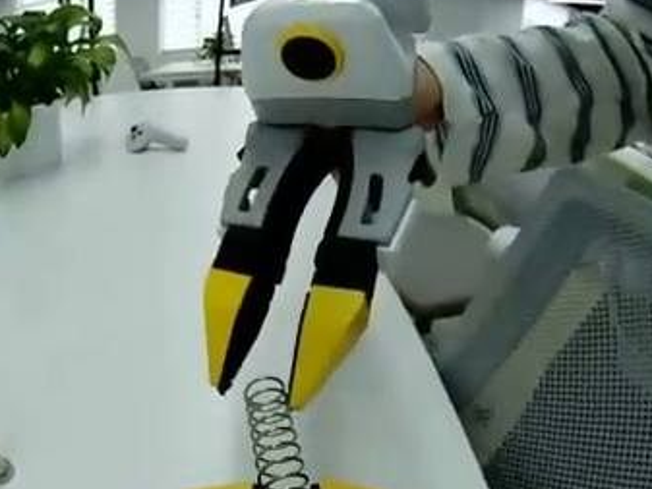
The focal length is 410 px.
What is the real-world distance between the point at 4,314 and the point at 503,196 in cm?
120.7

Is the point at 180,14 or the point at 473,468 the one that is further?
the point at 180,14

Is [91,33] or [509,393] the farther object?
[91,33]

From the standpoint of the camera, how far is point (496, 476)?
0.22 metres

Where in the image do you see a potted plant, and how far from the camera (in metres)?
[16,68], 0.466 metres

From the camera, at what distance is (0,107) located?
0.47 metres

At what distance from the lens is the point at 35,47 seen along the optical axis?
1.560 ft

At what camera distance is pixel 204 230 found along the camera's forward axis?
42.9 centimetres

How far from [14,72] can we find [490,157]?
2.183 ft

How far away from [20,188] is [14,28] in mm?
285

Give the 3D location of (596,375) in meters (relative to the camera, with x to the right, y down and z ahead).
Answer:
(0.161, 0.070, 0.193)

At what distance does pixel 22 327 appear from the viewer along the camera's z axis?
0.26 metres

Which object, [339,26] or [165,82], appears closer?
[339,26]

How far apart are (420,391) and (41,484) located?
24.0cm

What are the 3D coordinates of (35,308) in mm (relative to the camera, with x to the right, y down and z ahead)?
(-246, 47, 282)

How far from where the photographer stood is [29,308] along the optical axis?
281 millimetres

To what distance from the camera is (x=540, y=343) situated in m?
0.23

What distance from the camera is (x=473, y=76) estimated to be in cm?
24.1
